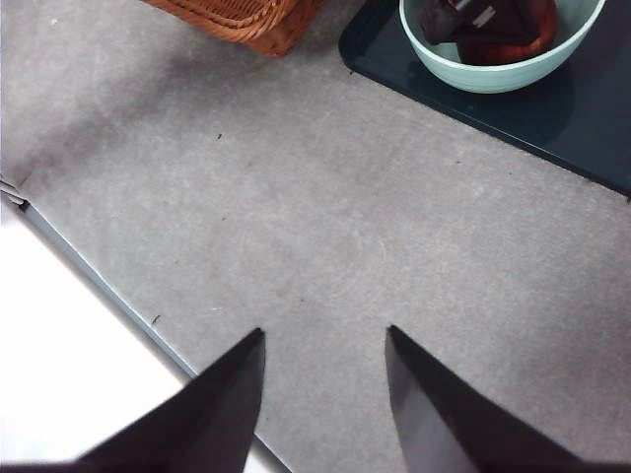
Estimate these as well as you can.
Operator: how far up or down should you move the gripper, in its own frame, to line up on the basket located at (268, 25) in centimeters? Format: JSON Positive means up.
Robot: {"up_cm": 9.7}
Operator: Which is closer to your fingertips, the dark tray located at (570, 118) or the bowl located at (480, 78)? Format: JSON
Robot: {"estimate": "bowl"}
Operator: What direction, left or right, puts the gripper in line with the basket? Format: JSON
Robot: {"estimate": "left"}
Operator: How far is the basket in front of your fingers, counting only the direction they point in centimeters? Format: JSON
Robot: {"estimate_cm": 24.8}
